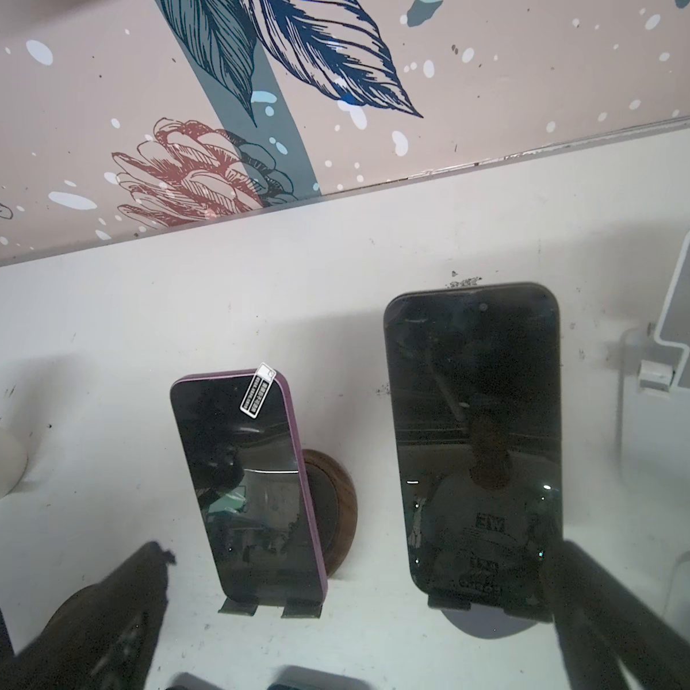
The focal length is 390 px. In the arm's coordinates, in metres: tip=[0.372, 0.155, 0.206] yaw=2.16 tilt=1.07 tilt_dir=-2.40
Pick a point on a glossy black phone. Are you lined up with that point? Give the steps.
Glossy black phone: at (472, 417)
Spot straight below the gripper: (423, 587)
Error right in the image ≈ 0.036 m
Error up in the image ≈ 0.057 m
Image right, in the arm's axes = (cos(yaw), sin(yaw)) = (cos(2.16), sin(2.16)) = (-0.556, 0.831)
Image up, in the arm's axes = (-sin(yaw), cos(yaw)) = (-0.831, -0.556)
Move = error right * image right + error up * image up = 0.036 * (-0.556, 0.831) + 0.057 * (-0.831, -0.556) = (-0.067, -0.002) m
Target = tip + move = (0.372, 0.155) + (-0.067, -0.002) = (0.305, 0.153) m
Distance to move = sqrt((-0.067)^2 + (-0.002)^2) = 0.067 m
Lined up (within 0.02 m)? 0.067 >= 0.02, so no
